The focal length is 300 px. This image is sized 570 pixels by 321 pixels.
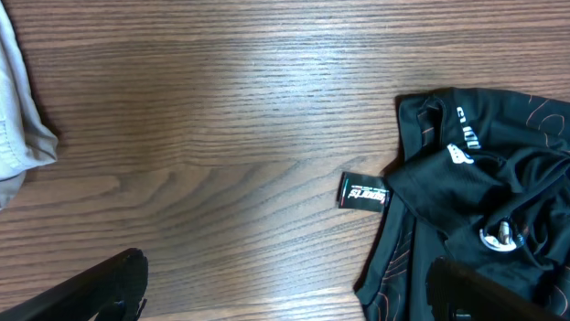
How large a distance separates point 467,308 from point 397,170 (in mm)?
170

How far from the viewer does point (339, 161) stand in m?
0.236

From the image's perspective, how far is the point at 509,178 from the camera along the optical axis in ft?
0.716

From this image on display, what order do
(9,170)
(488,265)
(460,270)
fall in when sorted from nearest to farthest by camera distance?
(460,270), (9,170), (488,265)

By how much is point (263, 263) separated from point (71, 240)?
14.6 cm

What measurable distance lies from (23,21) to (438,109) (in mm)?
287

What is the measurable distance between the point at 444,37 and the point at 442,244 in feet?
0.569

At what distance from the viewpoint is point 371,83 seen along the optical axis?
0.736 feet

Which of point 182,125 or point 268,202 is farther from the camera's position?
point 268,202

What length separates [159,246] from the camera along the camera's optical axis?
232 mm

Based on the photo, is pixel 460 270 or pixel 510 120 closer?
pixel 460 270

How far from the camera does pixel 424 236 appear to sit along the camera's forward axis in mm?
254

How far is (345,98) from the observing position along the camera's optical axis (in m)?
0.224

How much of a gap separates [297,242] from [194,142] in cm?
11.6

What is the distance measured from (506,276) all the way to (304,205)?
0.708 feet

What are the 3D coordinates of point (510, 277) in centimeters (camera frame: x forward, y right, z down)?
(28.1, 21.9, 11.3)

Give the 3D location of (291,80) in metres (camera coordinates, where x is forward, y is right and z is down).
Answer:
(0.216, 0.005, -0.058)

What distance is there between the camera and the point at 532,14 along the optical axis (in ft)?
0.750

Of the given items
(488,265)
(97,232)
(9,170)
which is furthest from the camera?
(488,265)

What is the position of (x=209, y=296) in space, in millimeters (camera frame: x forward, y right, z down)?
(248, -63, 114)

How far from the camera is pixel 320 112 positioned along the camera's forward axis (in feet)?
0.736

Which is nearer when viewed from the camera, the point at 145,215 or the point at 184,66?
the point at 184,66

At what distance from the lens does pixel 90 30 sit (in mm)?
192
